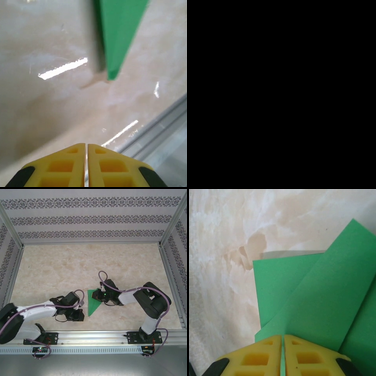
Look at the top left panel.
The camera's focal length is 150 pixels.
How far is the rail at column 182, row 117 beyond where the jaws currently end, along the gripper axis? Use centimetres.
Around 13.1 cm.
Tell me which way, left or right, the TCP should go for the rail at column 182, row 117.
Right.
